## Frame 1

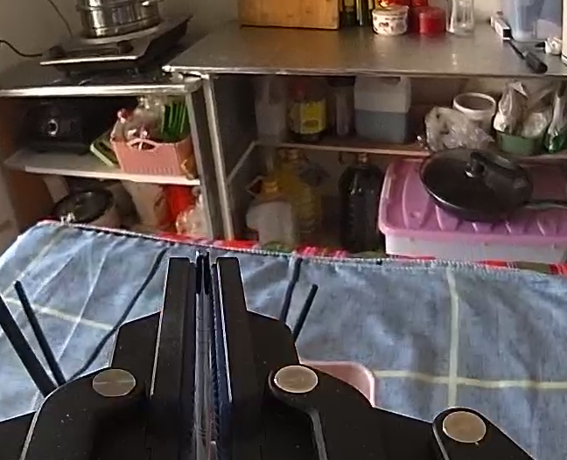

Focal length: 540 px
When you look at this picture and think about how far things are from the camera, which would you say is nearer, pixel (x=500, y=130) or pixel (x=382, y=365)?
pixel (x=382, y=365)
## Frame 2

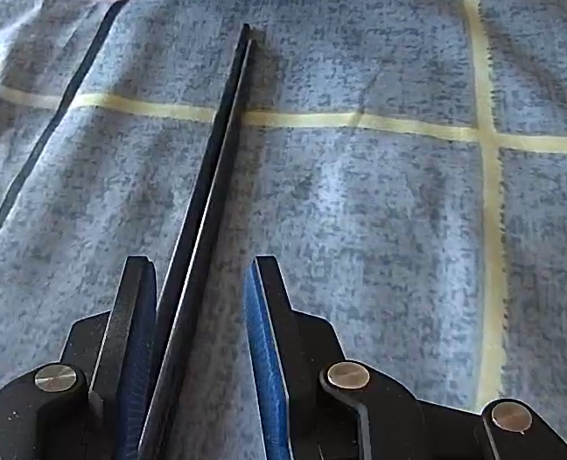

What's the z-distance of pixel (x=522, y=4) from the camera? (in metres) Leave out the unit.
0.21
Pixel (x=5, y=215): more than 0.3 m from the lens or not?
No
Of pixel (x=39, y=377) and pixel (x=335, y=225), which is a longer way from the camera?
pixel (x=335, y=225)
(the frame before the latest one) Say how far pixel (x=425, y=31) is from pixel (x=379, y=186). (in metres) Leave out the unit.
0.50
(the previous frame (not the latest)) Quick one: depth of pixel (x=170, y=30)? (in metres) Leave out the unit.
1.37
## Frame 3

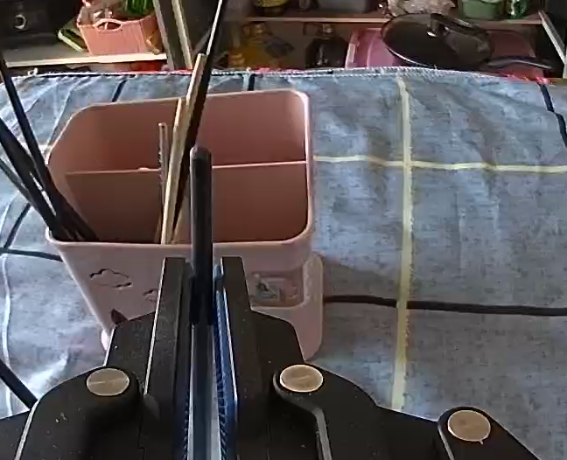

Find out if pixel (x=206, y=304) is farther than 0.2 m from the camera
No
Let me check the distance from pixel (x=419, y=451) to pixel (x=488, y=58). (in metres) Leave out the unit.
1.31
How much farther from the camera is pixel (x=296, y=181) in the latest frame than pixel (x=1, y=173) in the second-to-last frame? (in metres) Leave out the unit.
0.10
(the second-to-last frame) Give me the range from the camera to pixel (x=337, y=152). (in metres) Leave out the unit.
0.18
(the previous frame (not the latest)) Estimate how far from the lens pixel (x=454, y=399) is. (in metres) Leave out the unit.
0.14
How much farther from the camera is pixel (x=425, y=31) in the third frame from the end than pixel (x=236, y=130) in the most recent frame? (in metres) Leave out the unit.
1.02
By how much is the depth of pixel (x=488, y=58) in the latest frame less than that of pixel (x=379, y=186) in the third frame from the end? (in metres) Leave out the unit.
0.43
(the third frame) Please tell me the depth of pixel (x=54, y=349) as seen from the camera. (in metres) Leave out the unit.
0.35
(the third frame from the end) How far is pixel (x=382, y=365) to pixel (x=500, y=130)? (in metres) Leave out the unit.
1.14
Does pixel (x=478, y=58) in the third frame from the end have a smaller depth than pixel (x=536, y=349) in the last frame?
No
